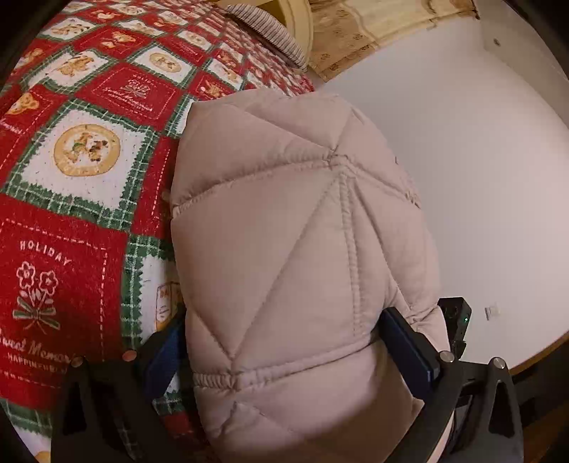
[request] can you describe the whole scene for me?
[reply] a pale pink padded garment fills the middle of the view, with black gripper fingers on either side of it near the bottom. under it is a festive cover with red, white and green patches, and there's a plain pale wall on the right. some wooden furniture and a striped item can be seen toward the top.
[request] Pick the nearer of the surface at 317,292 and the surface at 171,121. Reply in plain English.
[reply] The surface at 317,292 is the nearer one.
[request] depth check: the surface at 174,338 vs the surface at 466,269, which is farther
Reply in plain English.
[reply] The surface at 466,269 sits farther back.
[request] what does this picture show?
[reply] a puffy, pale pink quilted garment, probably a jacket, is bunched up between black gripper fingers above a festive red and green cover.
[request] Which is at a greater distance from the camera, the surface at 345,82 or the pale pink quilted puffer jacket seen at 285,242? Reply in plain English.
[reply] Probably the surface at 345,82.
[request] Where along the depth axis is the surface at 319,346, counting from the camera? Use centimetres. Roughly is fine. Reply in plain English.
[reply] Maybe 8 centimetres.
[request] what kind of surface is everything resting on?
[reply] it's a red, white and green patterned blanket or quilt with a christmassy look.
